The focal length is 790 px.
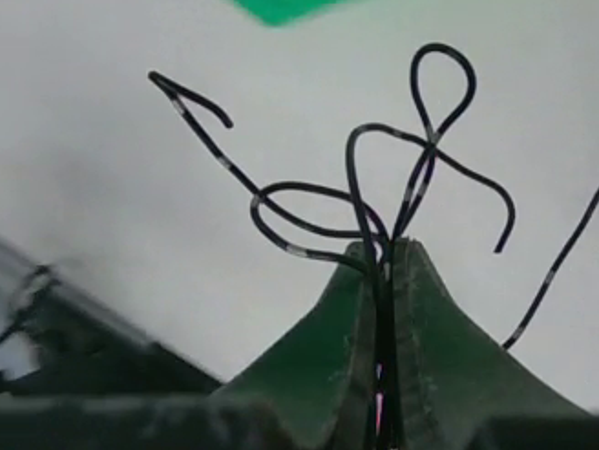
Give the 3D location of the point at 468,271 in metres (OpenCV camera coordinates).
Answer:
(0.071, 0.019, 0.328)

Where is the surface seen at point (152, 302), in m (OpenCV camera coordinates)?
(-0.088, 0.047, 0.506)

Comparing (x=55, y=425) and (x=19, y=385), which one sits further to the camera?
(x=19, y=385)

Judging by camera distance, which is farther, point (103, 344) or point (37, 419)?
point (103, 344)

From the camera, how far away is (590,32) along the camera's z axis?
0.855ft

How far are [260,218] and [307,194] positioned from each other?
39 millimetres

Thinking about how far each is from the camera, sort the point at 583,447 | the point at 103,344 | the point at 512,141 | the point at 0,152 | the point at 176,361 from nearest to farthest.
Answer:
the point at 583,447
the point at 512,141
the point at 176,361
the point at 103,344
the point at 0,152

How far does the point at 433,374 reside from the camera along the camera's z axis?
0.083 m

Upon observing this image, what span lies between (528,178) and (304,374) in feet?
0.755

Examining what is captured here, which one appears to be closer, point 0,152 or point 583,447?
point 583,447

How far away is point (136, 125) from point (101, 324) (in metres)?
0.155

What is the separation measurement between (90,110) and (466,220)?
0.887ft

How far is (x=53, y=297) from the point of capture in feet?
1.930

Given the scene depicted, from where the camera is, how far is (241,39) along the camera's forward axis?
38.4 cm

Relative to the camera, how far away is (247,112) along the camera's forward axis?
0.396 meters

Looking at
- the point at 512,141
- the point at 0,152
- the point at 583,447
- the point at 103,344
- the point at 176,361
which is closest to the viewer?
the point at 583,447

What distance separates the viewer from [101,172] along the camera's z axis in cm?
50.5

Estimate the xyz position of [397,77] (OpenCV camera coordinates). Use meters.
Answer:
(0.041, -0.062, 0.325)

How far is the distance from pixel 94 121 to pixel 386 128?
8.98 inches

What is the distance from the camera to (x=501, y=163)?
302 mm

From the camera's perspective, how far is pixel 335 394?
0.256 feet

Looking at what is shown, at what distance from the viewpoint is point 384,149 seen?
34.1cm

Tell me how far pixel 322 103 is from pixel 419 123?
54 millimetres
